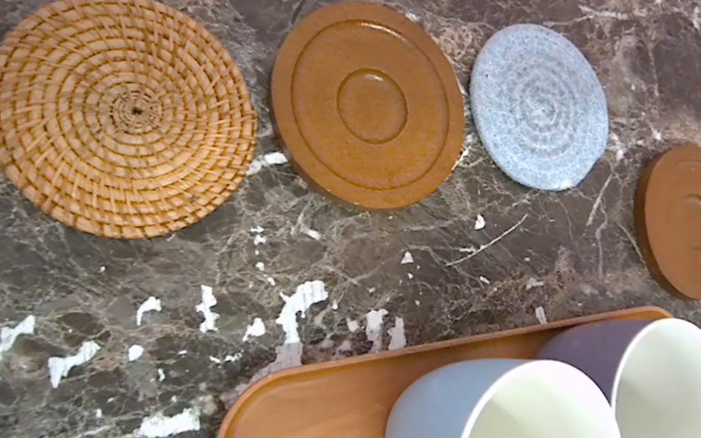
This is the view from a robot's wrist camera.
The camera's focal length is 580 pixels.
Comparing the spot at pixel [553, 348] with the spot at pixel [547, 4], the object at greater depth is the spot at pixel [547, 4].
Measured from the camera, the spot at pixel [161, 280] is 12 inches away.
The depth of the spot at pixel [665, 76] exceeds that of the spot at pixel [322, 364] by 5 inches.
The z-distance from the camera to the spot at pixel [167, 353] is 11 inches.
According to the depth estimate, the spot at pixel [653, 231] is 15 inches from the camera.
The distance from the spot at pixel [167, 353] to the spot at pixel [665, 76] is 15 inches.
